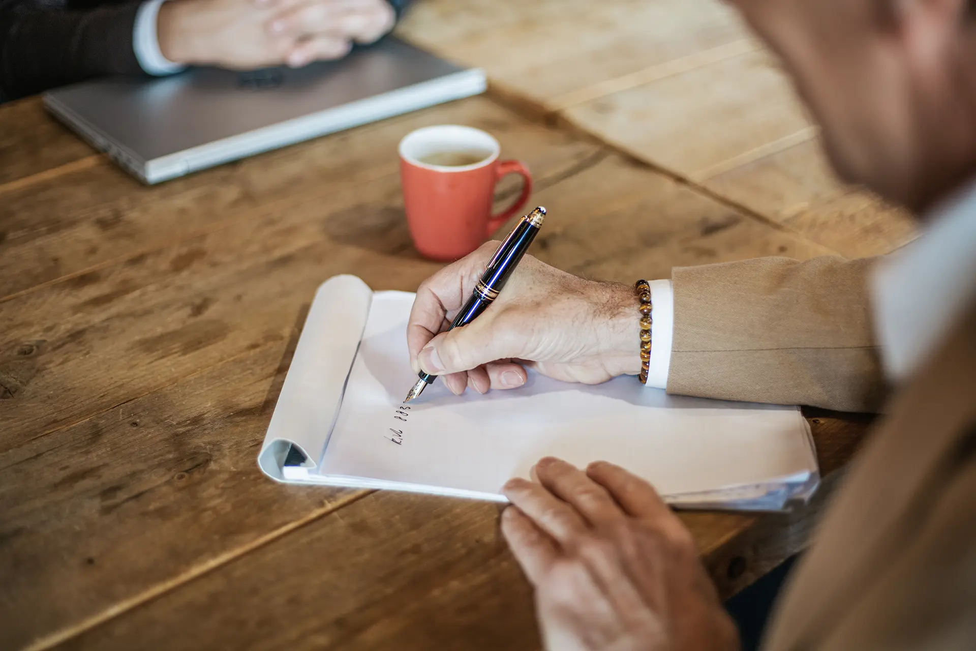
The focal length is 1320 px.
[request] What is the longest dimension of the black and gold fountain pen at column 492, row 280?
[a] 7.1 centimeters
[b] 14.1 centimeters
[reply] [b]
[request] Ignore everything else; how wide is the black and gold fountain pen at column 492, row 280?
[reply] 1.5 centimeters
[request] For my depth test, please say which of the closed silver laptop at column 251, row 108 and the black and gold fountain pen at column 492, row 280 is the farther object.
[a] the closed silver laptop
[b] the black and gold fountain pen
[reply] [a]
[request] Guess the length of the document page at column 543, row 428.
[a] 27.4 centimeters
[b] 60.3 centimeters
[reply] [a]
[request] How long is the closed silver laptop at column 251, row 108 in reality?
[a] 35.1 centimeters
[b] 94.0 centimeters
[c] 57.5 centimeters
[reply] [a]
